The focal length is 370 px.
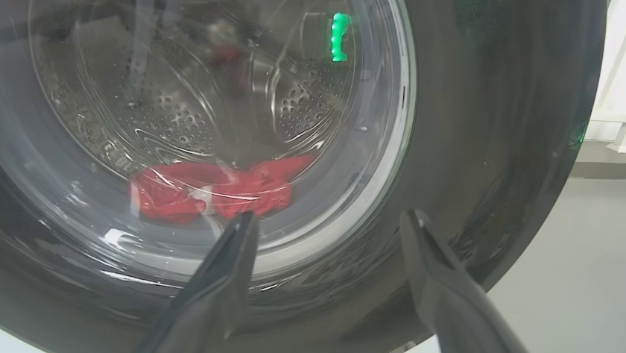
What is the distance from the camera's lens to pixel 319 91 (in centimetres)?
33.7

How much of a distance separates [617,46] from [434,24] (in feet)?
5.156

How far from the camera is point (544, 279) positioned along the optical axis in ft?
2.743

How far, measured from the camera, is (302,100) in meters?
0.345

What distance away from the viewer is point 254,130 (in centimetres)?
36.8

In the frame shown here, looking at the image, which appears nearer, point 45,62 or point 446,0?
point 446,0

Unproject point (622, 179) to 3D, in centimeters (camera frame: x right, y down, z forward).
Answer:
(128.0, 1.1, 140.1)

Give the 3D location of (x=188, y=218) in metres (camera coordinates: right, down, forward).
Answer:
(-0.123, 0.043, 0.366)

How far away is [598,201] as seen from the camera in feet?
3.989

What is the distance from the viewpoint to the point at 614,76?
1.360 m

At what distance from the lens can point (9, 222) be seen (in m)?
0.287

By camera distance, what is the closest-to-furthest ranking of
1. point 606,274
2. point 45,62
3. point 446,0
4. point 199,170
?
point 446,0, point 45,62, point 199,170, point 606,274

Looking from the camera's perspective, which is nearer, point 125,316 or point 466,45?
point 466,45

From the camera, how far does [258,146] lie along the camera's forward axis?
0.372 metres

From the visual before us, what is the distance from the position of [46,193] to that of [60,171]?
2.2 cm

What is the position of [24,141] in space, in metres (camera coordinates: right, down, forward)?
(-0.229, -0.028, 0.292)

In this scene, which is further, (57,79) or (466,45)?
(57,79)

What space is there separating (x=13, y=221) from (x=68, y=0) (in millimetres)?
177

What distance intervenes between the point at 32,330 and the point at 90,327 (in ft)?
0.147

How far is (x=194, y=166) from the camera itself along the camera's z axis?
0.379 metres

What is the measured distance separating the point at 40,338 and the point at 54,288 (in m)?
0.047

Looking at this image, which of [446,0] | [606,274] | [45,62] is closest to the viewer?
[446,0]

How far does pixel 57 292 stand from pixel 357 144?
0.939ft
